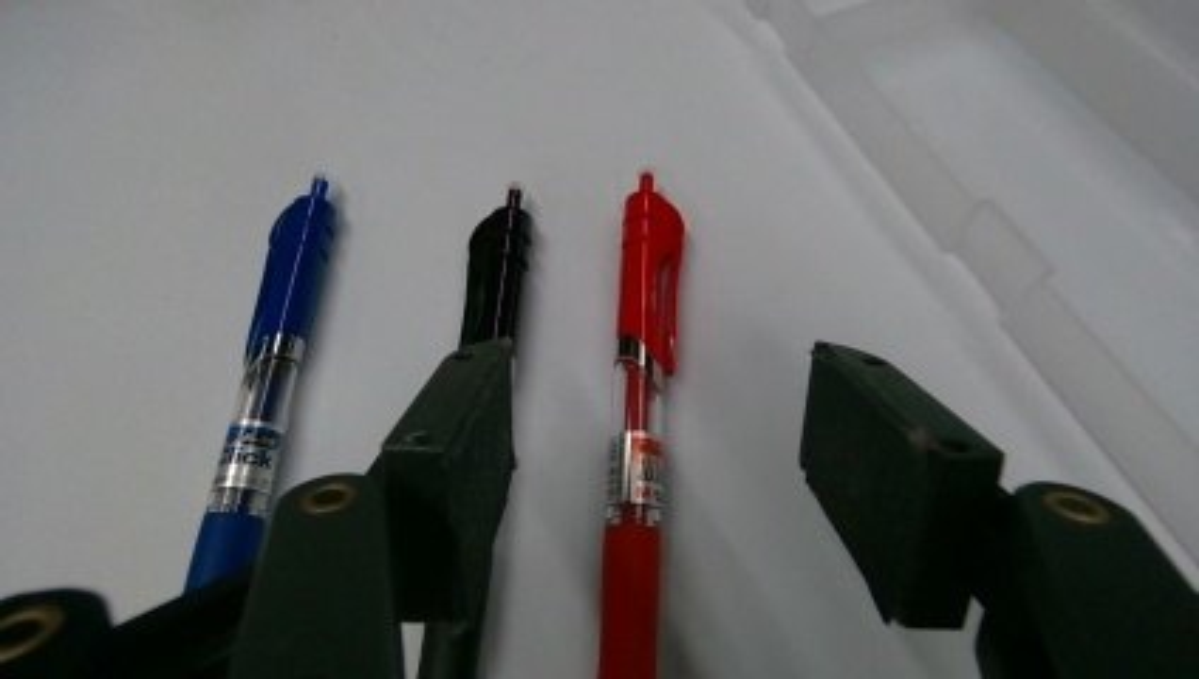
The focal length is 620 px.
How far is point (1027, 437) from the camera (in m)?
0.138
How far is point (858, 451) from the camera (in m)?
0.083
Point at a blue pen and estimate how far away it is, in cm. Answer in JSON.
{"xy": [275, 352], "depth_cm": 14.8}
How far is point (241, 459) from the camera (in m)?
0.135
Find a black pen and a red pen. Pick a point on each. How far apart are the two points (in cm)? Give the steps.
Black pen: at (493, 278), depth: about 15.5 cm
Red pen: at (637, 408), depth: about 13.6 cm
Difference across the image: about 4.6 cm
Depth difference = 15.5 - 13.6 = 1.9 cm
Distance = sqrt(difference across the image^2 + depth difference^2) = sqrt(4.6^2 + 1.9^2) = 5.0 cm
